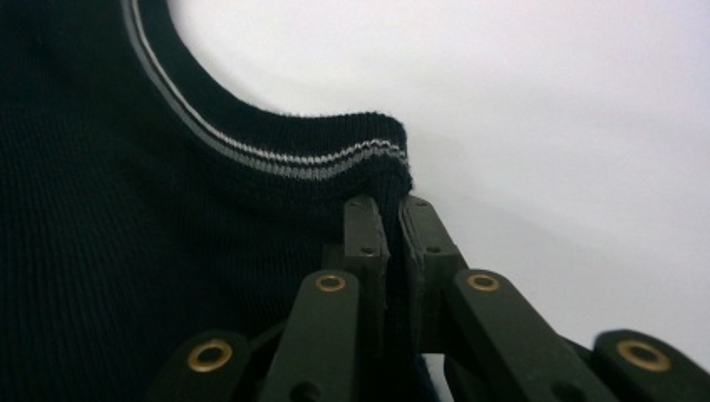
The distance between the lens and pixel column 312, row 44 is 0.188 m.
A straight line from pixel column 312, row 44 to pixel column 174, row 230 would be 0.116 m long.
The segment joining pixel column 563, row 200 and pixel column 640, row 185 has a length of 0.033 m.
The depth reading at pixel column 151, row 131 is 0.172 m.
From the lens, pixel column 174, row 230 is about 0.132 m away.
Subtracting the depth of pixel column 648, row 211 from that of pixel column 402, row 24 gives 0.051 m.
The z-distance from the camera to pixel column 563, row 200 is 0.143 m.
